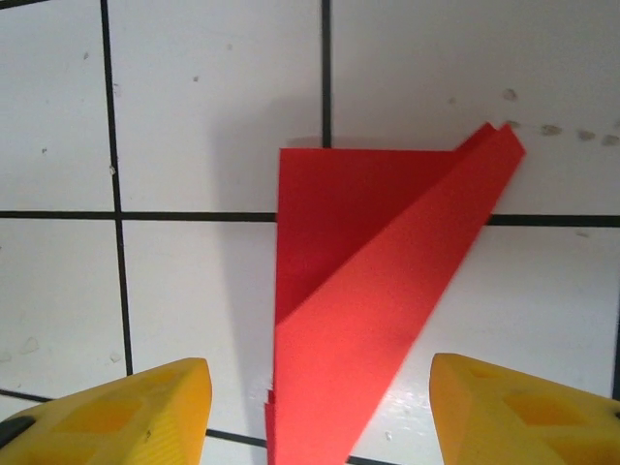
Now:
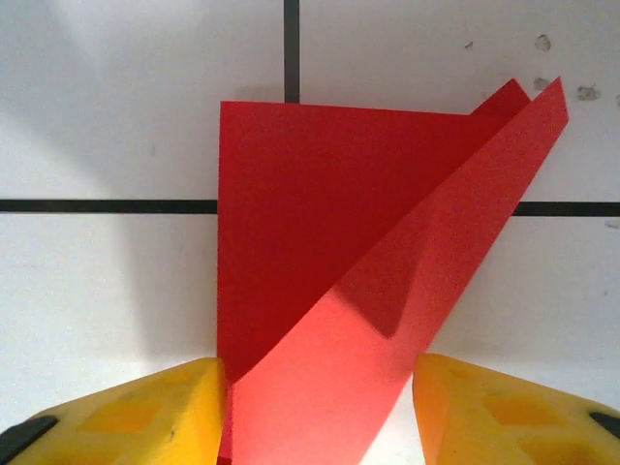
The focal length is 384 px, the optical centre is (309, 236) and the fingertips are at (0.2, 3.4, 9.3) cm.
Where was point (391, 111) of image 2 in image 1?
[395, 151]
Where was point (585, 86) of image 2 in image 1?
[549, 125]
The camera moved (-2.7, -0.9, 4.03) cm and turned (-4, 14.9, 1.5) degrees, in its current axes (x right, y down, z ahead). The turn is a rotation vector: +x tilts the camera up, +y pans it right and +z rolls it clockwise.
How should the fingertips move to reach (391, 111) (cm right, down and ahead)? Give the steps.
In image 1: (395, 151)
Lens distortion: small
Corrected for the turn = (395, 151) rotated by (4, -14.9, -1.5) degrees = (292, 124)
Disparity in x = 292 - 391 = -99 px
Pixels from centre = 292 - 309 = -17 px
Depth = (focal length · move right - pixels from centre · move ahead) / disparity = (384 · (-2.7) - (-17) · 4.03) / (-99) = (-1036.8 - (-68.51)) / (-99) = -968.29 / (-99) = 9.8 cm
Right of the camera = (x - centre x) · depth / focal length = (391 - 309) · 9.8 / 384 = 2.1 cm
Down from the camera = (y - centre y) · depth / focal length = (111 - 236) · 9.8 / 384 = -3.2 cm
Offset = (right, down, depth) - fingertips = (2.1, -3.2, 9.8) - (0.2, 3.4, 9.3) = (1.9, -6.6, 0.5) cm
Between the fingers? no
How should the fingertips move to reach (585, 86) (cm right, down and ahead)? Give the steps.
In image 1: (549, 125)
Lens distortion: small
Corrected for the turn = (549, 125) rotated by (4, -14.9, -1.5) degrees = (428, 105)
Disparity in x = 428 - 585 = -157 px
Pixels from centre = 428 - 309 = 119 px
Depth = (focal length · move right - pixels from centre · move ahead) / disparity = (384 · (-2.7) - 119 · 4.03) / (-157) = (-1036.8 - 479.57) / (-157) = -1516.37 / (-157) = 9.7 cm
Right of the camera = (x - centre x) · depth / focal length = (585 - 309) · 9.7 / 384 = 7.0 cm
Down from the camera = (y - centre y) · depth / focal length = (86 - 236) · 9.7 / 384 = -3.8 cm
Offset = (right, down, depth) - fingertips = (7.0, -3.8, 9.7) - (0.2, 3.4, 9.3) = (6.8, -7.2, 0.4) cm
Between the fingers? no
